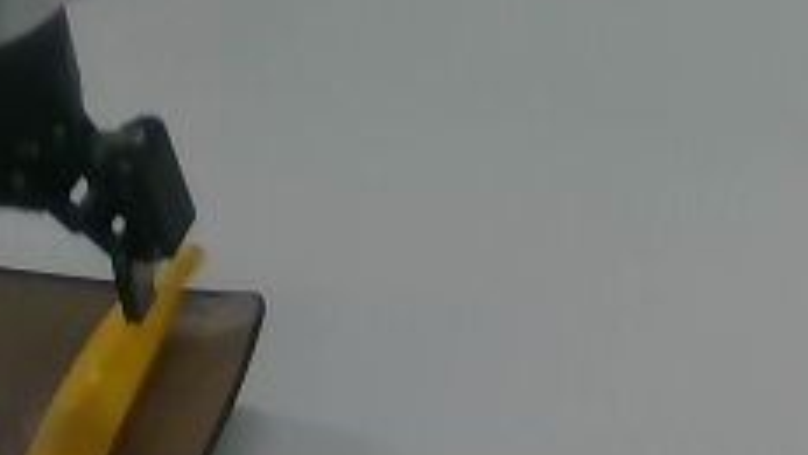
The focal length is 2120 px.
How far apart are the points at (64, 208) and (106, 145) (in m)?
0.04
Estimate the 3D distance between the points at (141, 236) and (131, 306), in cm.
4.7
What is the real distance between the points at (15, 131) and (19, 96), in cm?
1.6
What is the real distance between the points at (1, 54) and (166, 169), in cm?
9.4
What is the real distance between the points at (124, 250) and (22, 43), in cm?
11.3
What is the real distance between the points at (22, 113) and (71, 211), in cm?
5.9
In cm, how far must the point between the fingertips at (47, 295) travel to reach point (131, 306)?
5.1
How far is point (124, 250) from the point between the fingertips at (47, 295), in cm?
7.2
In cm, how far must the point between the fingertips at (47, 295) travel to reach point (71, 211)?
8.1
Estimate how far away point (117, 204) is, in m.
0.92
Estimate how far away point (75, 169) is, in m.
0.89
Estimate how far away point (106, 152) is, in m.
0.89
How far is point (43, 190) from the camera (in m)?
0.89
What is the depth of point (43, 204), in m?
0.90
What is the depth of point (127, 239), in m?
0.91
